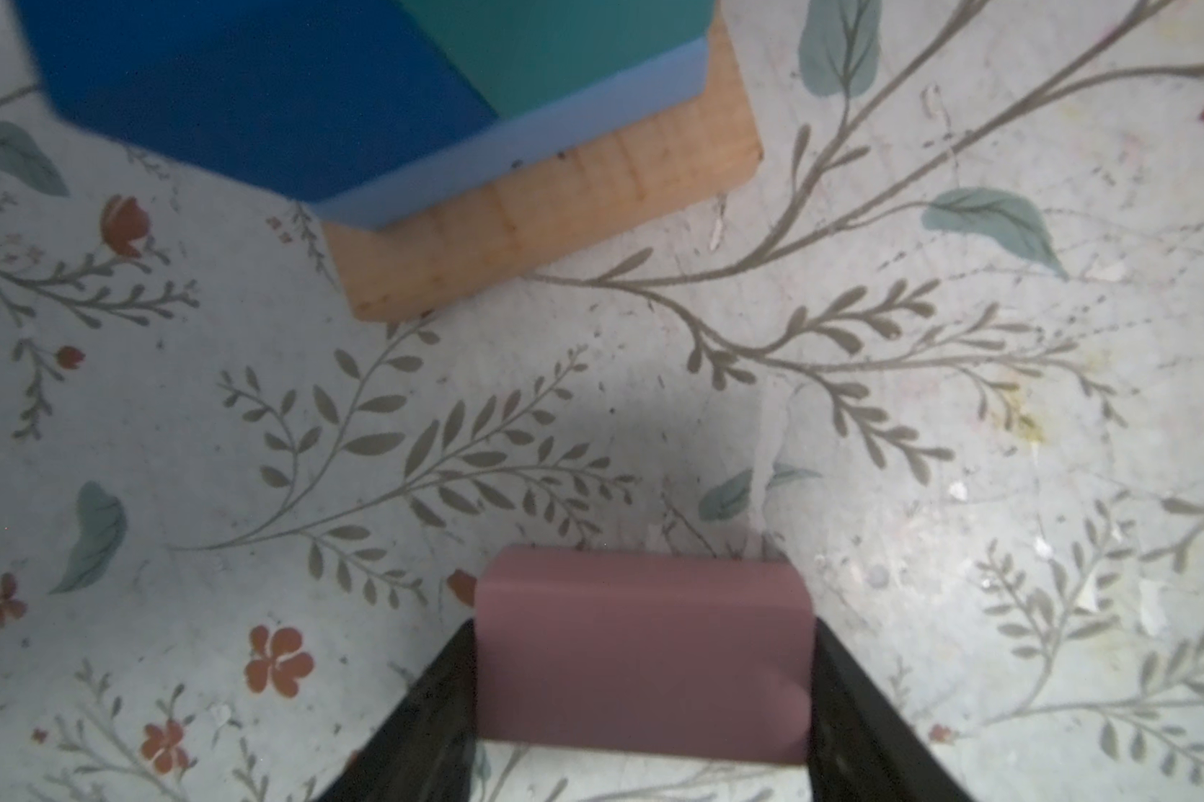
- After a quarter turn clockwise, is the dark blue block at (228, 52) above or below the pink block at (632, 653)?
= above
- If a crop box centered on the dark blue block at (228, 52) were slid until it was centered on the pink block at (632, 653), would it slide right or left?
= right
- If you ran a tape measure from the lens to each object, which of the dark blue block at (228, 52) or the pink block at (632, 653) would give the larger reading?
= the pink block
